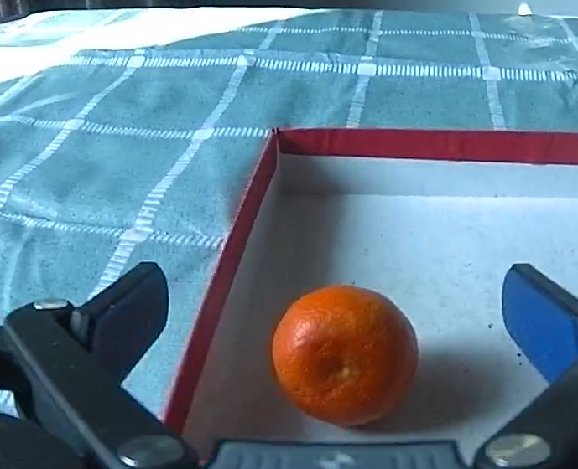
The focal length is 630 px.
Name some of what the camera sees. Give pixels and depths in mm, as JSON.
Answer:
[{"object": "teal checked tablecloth", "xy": [36, 169], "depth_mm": 339}]

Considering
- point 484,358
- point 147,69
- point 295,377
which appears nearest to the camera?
point 295,377

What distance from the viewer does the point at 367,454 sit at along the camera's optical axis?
66 millimetres

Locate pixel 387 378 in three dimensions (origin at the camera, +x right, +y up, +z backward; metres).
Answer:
(0.029, -0.045, -0.187)

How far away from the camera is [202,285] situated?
260mm

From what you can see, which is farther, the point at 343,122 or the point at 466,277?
the point at 343,122

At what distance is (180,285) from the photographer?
0.857 feet

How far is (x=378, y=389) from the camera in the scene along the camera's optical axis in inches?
7.32

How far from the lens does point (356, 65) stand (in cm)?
44.0

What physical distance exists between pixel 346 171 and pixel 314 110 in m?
0.10

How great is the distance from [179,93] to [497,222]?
9.42 inches

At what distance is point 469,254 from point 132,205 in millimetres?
163

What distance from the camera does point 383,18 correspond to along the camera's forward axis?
55.1cm

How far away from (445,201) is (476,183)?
0.058ft

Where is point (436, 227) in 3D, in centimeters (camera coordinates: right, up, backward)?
(6.7, 0.2, -28.1)

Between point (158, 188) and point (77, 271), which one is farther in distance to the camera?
point (158, 188)

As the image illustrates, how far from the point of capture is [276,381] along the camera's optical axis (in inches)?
8.44

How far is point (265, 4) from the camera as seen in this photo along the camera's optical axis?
1228 millimetres
